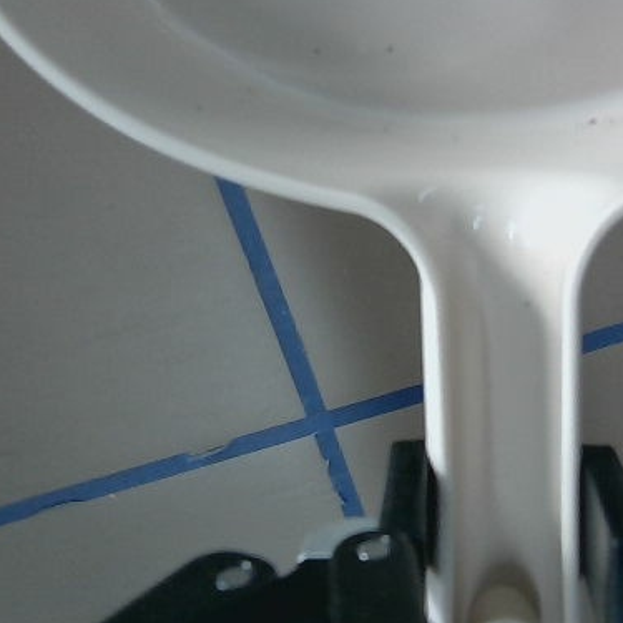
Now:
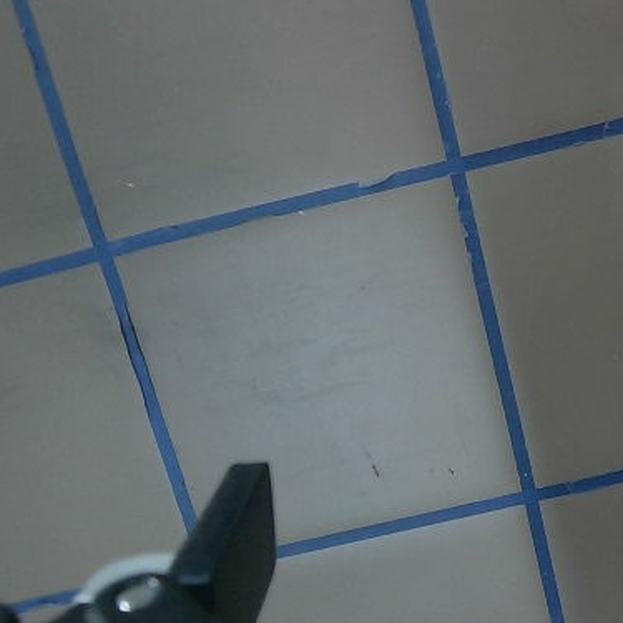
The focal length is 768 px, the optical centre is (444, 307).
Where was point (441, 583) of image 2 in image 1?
out of view
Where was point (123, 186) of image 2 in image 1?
out of view
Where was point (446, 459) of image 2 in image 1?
out of view
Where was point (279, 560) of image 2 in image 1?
out of view
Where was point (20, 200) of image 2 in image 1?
out of view
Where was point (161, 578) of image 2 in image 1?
on the gripper
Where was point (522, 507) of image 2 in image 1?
out of view
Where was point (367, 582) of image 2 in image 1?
out of view
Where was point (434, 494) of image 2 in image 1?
out of view
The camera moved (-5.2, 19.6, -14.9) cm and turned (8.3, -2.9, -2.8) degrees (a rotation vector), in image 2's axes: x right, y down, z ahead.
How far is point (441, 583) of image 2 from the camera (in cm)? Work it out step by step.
Same point in image 1: out of view, so can't triangulate
Depth: about 53.8 cm
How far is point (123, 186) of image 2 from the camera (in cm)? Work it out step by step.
Same point in image 1: out of view, so can't triangulate
Depth: about 49.9 cm
